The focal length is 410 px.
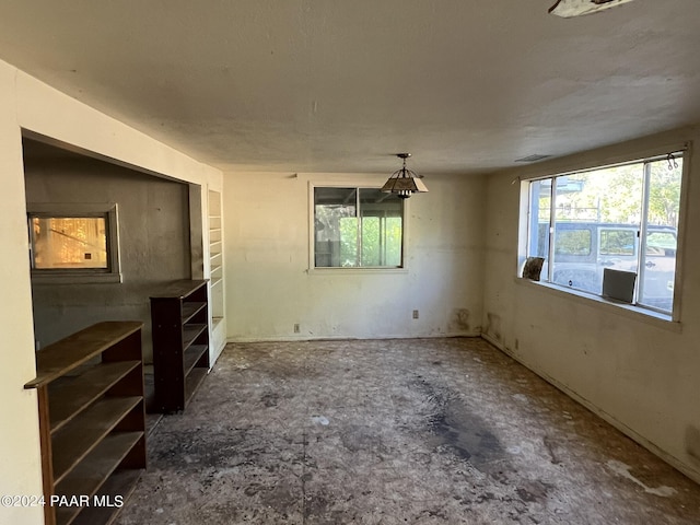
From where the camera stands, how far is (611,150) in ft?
11.1

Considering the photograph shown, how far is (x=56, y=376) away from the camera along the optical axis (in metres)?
1.79

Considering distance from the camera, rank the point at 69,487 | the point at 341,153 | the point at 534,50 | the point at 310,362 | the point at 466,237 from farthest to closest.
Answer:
the point at 466,237 → the point at 310,362 → the point at 341,153 → the point at 69,487 → the point at 534,50

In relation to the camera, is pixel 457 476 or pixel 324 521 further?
pixel 457 476

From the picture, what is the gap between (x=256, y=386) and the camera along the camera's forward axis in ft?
13.7

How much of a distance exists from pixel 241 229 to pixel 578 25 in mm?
4757

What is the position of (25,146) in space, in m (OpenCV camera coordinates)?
(-2.57, -0.92, 3.24)

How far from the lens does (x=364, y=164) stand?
465 centimetres

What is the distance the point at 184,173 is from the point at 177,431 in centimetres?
226

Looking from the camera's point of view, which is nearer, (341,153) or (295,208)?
(341,153)

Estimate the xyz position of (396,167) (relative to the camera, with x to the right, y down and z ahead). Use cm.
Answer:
(56, -114, 493)

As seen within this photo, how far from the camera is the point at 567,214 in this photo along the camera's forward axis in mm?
4156

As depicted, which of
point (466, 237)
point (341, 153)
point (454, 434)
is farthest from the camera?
point (466, 237)

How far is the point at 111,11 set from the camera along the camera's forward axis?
119 cm

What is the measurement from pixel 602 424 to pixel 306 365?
9.65ft

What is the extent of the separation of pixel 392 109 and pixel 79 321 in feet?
13.7

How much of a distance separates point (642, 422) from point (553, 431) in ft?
2.04

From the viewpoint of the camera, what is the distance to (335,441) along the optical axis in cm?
313

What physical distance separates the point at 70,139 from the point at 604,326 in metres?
4.01

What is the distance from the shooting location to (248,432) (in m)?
3.25

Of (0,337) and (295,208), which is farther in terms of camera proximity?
(295,208)

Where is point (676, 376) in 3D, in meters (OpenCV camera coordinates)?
(2.25, 0.79, 2.81)

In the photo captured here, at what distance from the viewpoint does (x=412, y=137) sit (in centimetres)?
307
